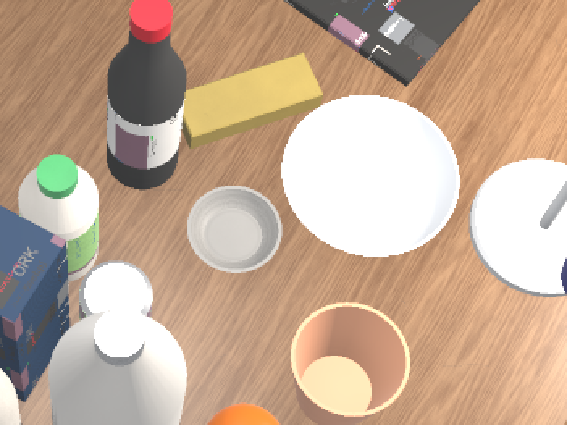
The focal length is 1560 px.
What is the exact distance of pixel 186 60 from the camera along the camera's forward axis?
1.344 m

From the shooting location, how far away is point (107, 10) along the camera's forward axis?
4.449ft

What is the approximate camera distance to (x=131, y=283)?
111.2cm

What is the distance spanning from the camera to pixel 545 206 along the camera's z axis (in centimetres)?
130.9

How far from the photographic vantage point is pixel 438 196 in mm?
1298

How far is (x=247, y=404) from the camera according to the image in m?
1.178

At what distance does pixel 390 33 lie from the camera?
136.5cm

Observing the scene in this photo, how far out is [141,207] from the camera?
1283 mm

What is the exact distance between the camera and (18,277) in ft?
3.453
